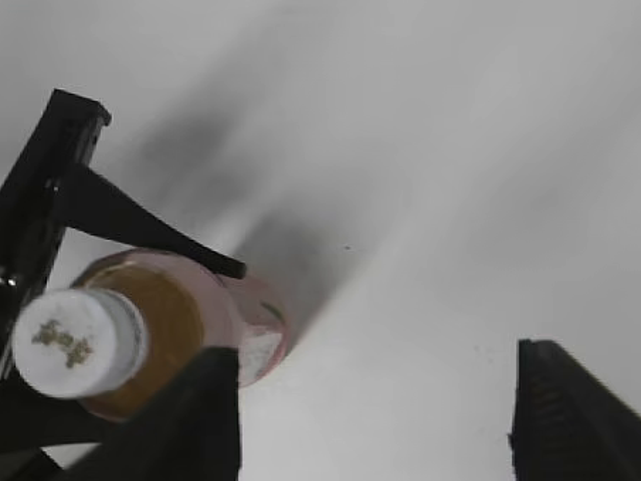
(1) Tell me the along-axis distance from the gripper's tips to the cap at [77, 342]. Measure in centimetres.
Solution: 5.9 cm
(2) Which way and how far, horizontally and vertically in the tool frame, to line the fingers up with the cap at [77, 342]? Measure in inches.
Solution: Left 3.0 in, down 0.9 in
